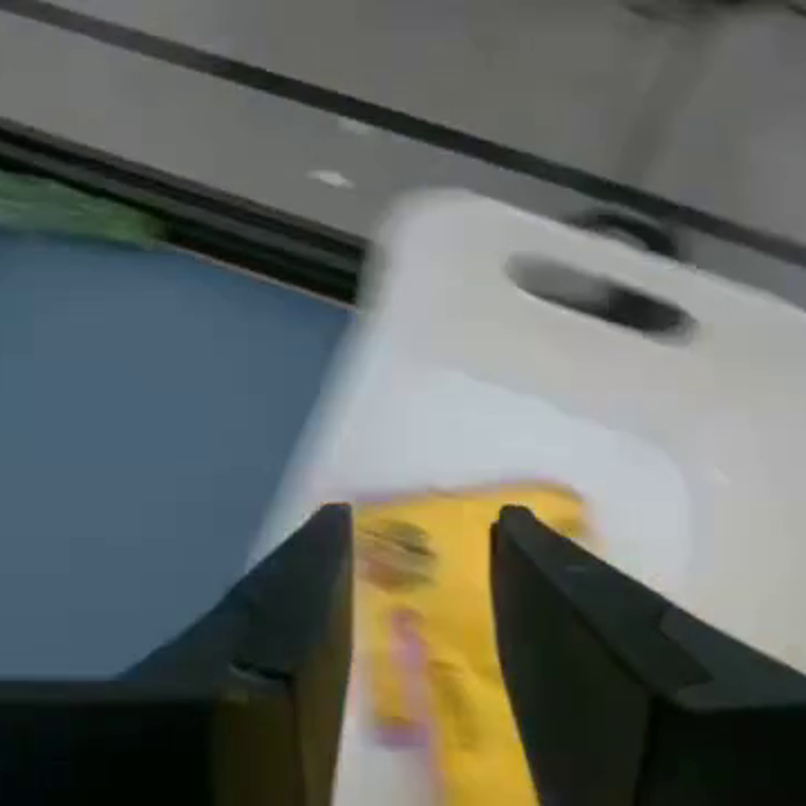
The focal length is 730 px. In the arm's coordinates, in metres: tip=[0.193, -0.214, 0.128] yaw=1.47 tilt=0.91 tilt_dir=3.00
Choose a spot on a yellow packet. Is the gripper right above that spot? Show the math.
Yellow packet: at (422, 594)
Going straight down, the gripper lands at: (376, 682)
Offset right in the image: about 0.014 m
Offset up in the image: about 0.024 m
Image right, in the arm's axes = (cos(yaw), sin(yaw)) = (cos(1.47), sin(1.47)) = (0.101, 0.995)
Image up, in the arm's axes = (-sin(yaw), cos(yaw)) = (-0.995, 0.101)
Move = offset right * image right + offset up * image up = 0.014 * (0.101, 0.995) + 0.024 * (-0.995, 0.101) = (-0.022, 0.016) m
Target = tip + move = (0.193, -0.214) + (-0.022, 0.016) = (0.171, -0.198) m
Length of the move = sqrt((-0.022)^2 + 0.016^2) = 0.027 m
Lined up (within 0.02 m)? 0.027 >= 0.02, so no
